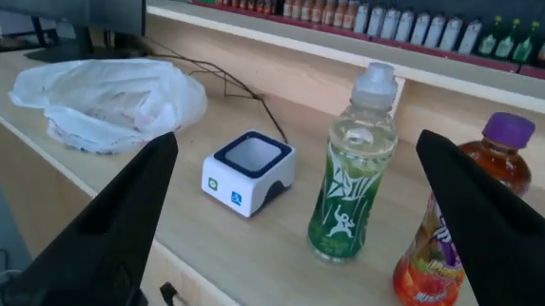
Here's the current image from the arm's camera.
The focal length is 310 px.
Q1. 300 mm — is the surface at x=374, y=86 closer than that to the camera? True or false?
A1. True.

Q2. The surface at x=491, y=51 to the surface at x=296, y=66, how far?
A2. From the surface at x=491, y=51 to the surface at x=296, y=66 it is 153.7 cm.

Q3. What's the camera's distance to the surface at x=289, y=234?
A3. Relative to the camera, the surface at x=289, y=234 sits at a depth of 41.3 cm.

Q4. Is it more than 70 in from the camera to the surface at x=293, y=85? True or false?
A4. False.

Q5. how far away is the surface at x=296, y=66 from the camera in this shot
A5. From the lens, the surface at x=296, y=66 is about 75.5 cm away.

